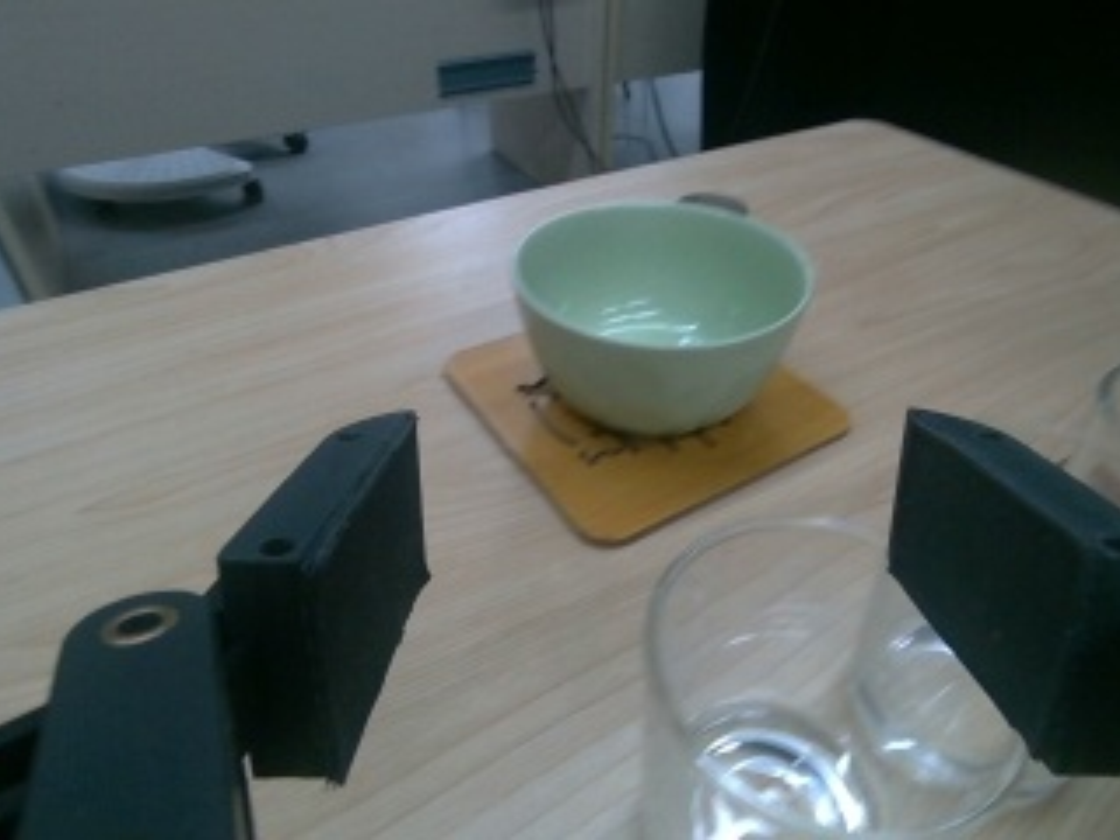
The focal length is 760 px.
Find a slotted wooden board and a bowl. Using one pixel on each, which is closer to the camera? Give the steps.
Slotted wooden board: pixel (621, 481), depth ≈ 30.0 cm
Bowl: pixel (659, 288), depth ≈ 36.3 cm
Depths: 30.0 < 36.3
Closer: slotted wooden board
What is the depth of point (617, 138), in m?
1.848
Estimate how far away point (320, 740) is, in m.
0.071
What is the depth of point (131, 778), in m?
0.049
